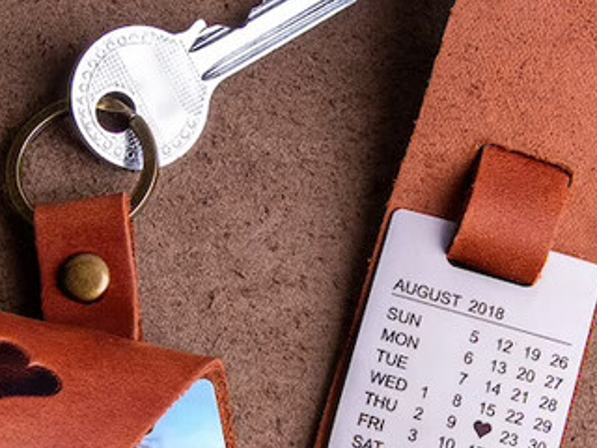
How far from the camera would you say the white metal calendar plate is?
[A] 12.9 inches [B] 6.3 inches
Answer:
A
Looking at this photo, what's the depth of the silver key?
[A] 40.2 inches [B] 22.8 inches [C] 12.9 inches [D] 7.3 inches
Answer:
C
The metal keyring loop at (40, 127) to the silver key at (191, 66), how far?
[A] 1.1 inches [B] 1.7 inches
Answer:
A
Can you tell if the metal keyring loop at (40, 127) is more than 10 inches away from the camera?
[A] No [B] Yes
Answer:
B
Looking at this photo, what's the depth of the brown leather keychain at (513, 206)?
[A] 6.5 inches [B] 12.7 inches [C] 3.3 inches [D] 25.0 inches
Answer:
B
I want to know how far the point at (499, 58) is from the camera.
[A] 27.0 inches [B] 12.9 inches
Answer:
B
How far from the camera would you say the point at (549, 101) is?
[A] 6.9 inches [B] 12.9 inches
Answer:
B
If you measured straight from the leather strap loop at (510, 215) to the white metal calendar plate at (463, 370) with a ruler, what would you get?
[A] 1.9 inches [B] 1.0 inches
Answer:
B
